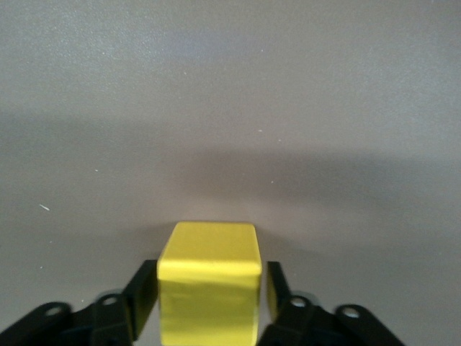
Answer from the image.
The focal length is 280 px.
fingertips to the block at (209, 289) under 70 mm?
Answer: Yes
